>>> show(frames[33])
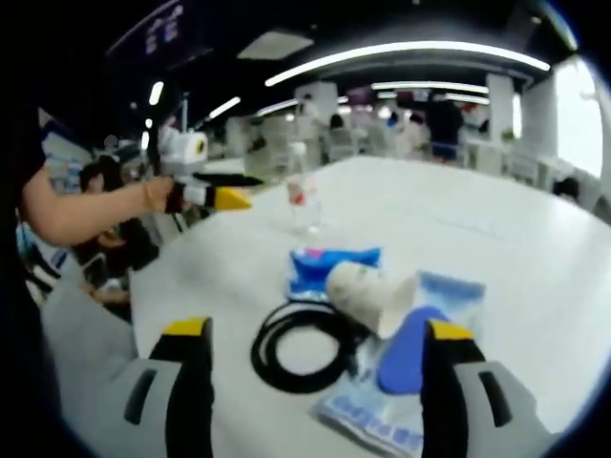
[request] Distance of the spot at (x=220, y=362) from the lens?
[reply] 18.2 cm
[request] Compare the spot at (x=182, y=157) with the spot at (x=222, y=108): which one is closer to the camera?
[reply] the spot at (x=182, y=157)
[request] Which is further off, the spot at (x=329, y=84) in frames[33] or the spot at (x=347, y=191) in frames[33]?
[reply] the spot at (x=329, y=84) in frames[33]
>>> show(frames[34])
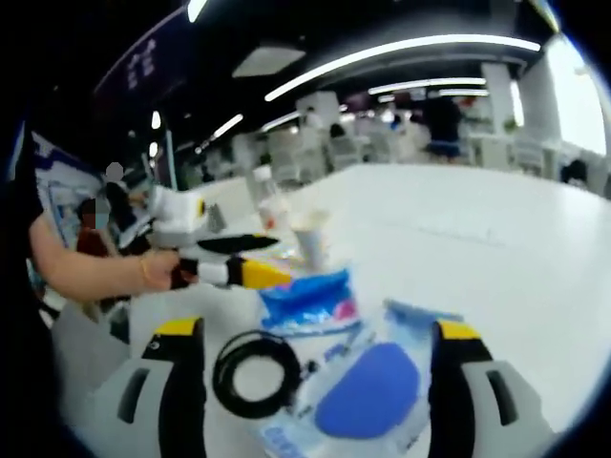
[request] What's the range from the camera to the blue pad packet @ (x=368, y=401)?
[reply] 12.5 cm
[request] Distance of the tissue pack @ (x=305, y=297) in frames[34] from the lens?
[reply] 25.0 cm
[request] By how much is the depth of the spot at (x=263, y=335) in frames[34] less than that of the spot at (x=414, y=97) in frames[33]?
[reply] 211.8 cm
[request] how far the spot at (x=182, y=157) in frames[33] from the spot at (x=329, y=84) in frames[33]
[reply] 467.3 cm
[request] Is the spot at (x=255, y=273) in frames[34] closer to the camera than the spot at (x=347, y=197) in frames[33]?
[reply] yep
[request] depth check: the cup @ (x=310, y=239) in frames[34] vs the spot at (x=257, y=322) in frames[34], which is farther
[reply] the cup @ (x=310, y=239) in frames[34]
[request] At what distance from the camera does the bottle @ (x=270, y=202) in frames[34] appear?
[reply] 35.0 cm
